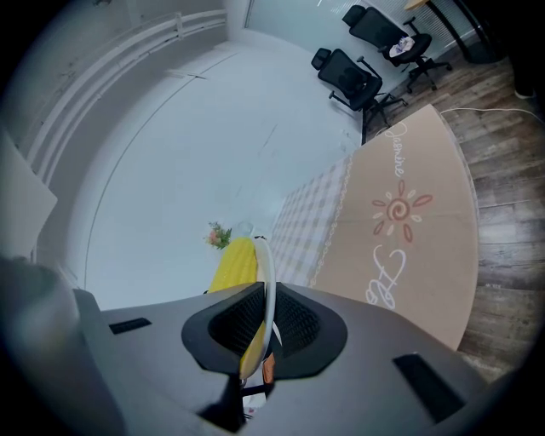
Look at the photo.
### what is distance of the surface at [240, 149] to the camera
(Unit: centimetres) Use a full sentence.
In camera coordinates, the surface at [240, 149] has a depth of 86.3 centimetres.

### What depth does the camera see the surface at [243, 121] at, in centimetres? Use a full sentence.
Relative to the camera, the surface at [243, 121] sits at a depth of 87.5 centimetres.

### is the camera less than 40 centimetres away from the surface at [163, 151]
no

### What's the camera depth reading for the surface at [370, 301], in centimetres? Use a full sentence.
The surface at [370, 301] has a depth from the camera of 14.1 centimetres.

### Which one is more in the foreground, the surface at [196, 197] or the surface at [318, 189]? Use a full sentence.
Of the surface at [196, 197] and the surface at [318, 189], the lower depth value goes to the surface at [318, 189].

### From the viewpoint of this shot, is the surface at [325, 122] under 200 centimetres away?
yes

